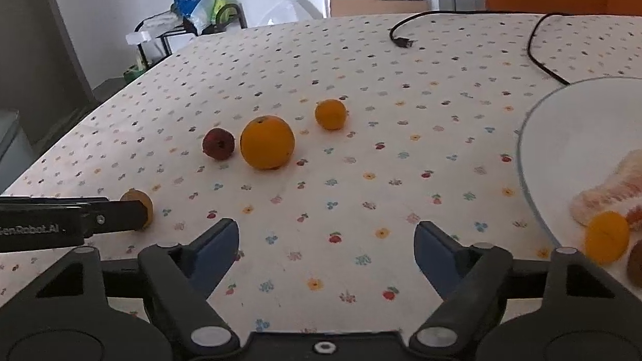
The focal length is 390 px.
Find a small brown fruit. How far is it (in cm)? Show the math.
Location: (217, 143)
Endpoints: (204, 137), (233, 151)
Span in pixels = sqrt((233 - 204)^2 + (151 - 137)^2) = 32 px
True span: about 2.5 cm
Depth = focal length * true span / span in pixels = 390 * 2.5 / 32 = 30.5 cm
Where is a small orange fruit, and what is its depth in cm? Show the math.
Location: (329, 113)
Endpoints: (314, 114), (347, 114)
Span in pixels = 347 - 314 = 33 px
True span: about 2.5 cm
Depth = focal length * true span / span in pixels = 390 * 2.5 / 33 = 29.5 cm
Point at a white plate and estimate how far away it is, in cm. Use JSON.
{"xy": [585, 127], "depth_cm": 21.2}
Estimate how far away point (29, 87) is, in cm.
203.9
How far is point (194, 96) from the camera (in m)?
0.41
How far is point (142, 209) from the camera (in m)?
0.21
